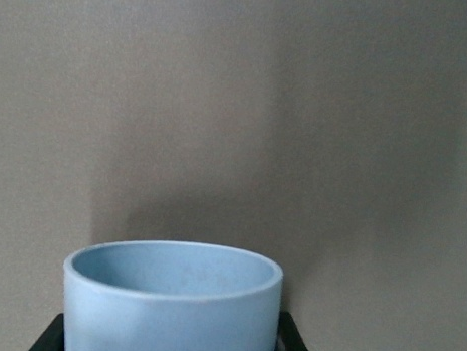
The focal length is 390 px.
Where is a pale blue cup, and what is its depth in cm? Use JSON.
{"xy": [172, 321], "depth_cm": 10.8}
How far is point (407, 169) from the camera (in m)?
0.171
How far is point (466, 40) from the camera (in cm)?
16.8
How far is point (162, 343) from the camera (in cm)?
10.8
